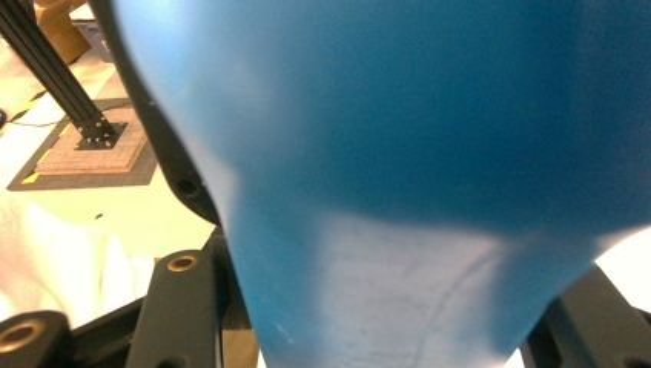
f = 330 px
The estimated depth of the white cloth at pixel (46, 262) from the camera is 331 millimeters.
